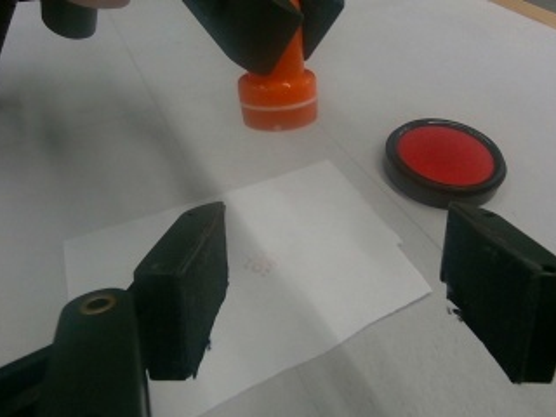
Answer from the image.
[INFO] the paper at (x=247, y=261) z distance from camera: 0.183 m
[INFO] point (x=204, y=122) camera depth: 0.260 m
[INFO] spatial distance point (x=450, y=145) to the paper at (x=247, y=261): 0.140 m
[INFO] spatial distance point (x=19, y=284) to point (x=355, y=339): 0.153 m
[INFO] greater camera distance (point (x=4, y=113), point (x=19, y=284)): point (x=4, y=113)
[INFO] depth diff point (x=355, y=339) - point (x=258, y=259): -0.028 m
